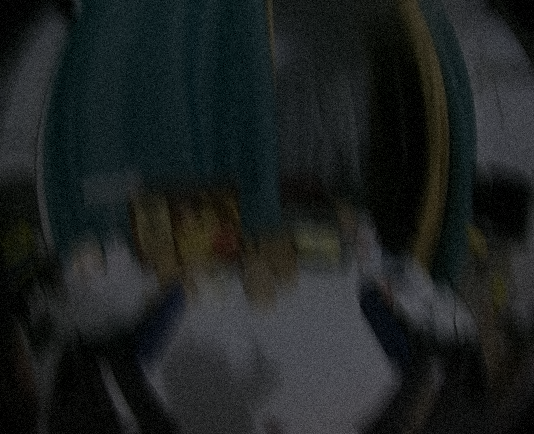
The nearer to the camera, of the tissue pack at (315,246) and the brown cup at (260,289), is the brown cup.
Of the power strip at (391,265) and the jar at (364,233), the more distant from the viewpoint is the jar.
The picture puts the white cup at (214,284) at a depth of 43.5 centimeters.
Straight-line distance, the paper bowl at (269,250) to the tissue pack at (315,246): 13.6 centimeters.
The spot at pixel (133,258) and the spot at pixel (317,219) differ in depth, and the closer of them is the spot at pixel (133,258).
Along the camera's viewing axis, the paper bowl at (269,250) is 59.6 centimeters out.
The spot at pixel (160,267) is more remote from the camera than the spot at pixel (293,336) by 14.0 centimeters.
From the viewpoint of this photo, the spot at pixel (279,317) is 38.8 centimeters away.
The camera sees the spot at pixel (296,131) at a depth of 113.6 centimeters.
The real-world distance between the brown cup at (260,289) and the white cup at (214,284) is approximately 11.1 centimeters.
